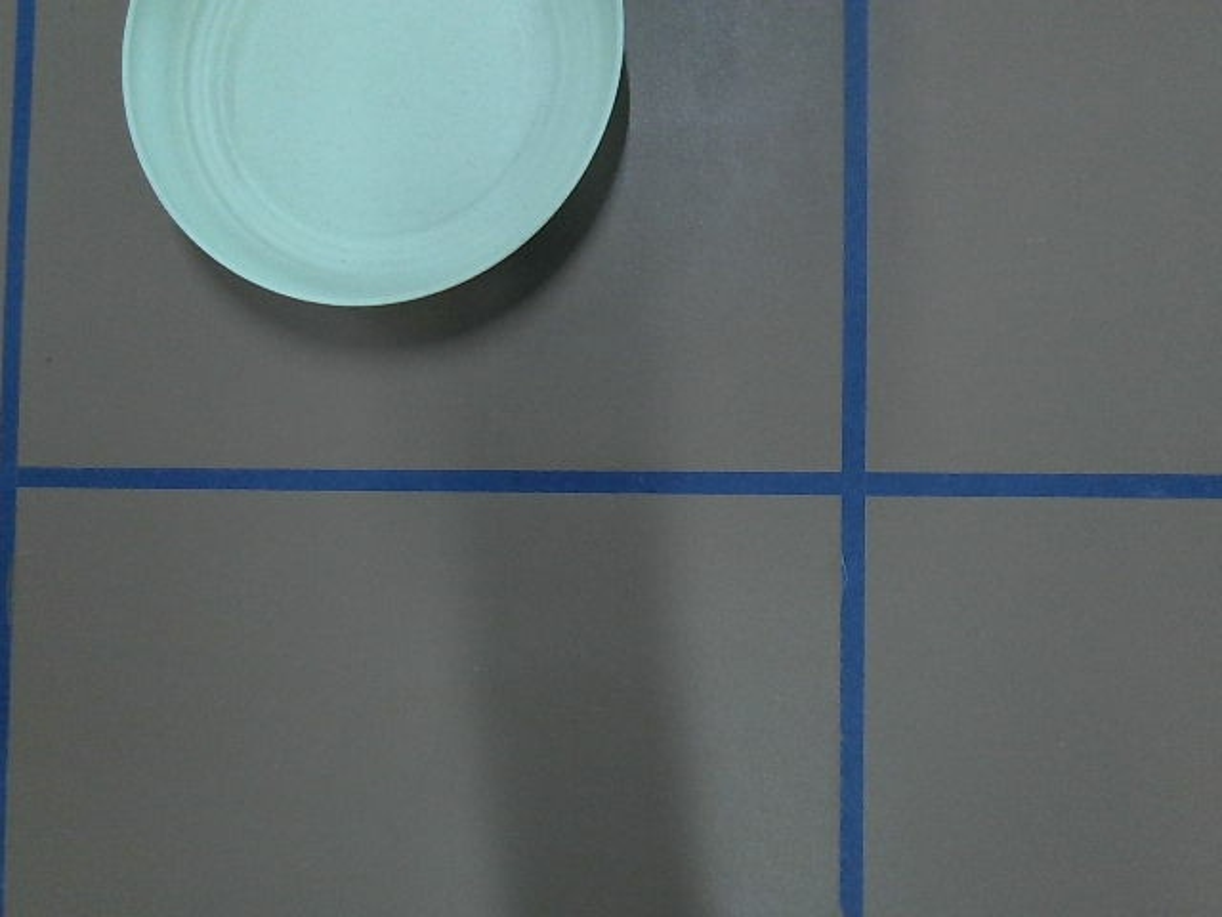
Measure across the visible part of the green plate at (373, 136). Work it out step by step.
Actual size ~ 20.8 cm
Edge pixels: (136, 153), (594, 153)
Size in the image = 594 - 136 = 458 px
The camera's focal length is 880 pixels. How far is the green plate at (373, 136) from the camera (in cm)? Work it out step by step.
Depth = focal length * actual size / size in the image = 880 * 20.8 / 458 = 40.0 cm
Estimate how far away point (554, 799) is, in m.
0.399
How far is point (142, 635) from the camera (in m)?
0.423
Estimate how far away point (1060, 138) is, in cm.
37.6
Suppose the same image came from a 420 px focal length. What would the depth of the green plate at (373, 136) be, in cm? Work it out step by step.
Depth = focal length * actual size / size in the image = 420 * 20.8 / 458 = 19.1 cm
